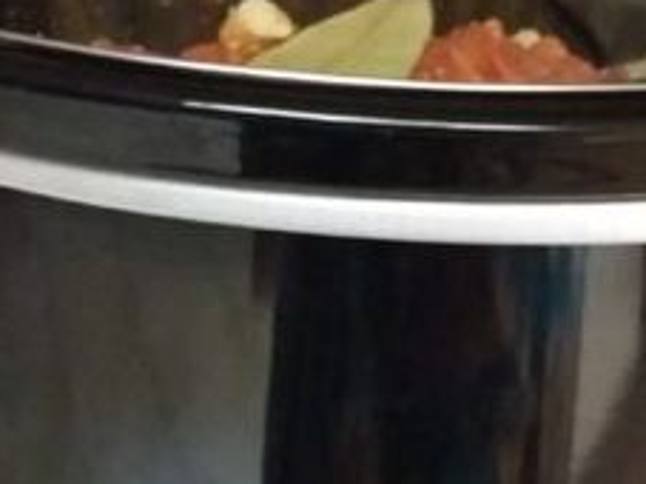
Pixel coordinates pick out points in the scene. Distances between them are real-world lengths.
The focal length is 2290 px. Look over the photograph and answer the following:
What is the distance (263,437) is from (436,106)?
10 cm

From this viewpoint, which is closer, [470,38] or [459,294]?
[459,294]

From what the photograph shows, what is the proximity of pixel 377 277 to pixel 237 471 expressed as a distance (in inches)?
2.4

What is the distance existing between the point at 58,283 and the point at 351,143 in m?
0.09

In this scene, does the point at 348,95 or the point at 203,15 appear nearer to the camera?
the point at 348,95

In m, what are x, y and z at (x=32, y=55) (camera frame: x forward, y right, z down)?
(0.48, -0.06, -0.04)

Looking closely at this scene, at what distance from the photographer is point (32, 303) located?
0.53 meters

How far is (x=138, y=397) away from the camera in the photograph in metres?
0.53

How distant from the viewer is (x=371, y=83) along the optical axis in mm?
476

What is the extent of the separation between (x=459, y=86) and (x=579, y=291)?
0.18 ft

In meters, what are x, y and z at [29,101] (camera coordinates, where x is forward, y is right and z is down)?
(0.48, -0.06, -0.03)

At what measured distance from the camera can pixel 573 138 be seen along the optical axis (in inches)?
18.2

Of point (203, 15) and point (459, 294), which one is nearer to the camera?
point (459, 294)

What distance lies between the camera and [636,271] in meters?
0.50

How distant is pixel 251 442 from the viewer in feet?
1.71

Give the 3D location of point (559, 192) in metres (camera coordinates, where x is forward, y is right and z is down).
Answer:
(0.48, 0.05, -0.01)

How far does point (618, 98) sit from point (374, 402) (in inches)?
3.6

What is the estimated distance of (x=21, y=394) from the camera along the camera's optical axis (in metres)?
0.54

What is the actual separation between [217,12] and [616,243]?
0.28 m

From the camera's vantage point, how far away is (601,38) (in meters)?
0.73

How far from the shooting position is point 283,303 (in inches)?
19.9
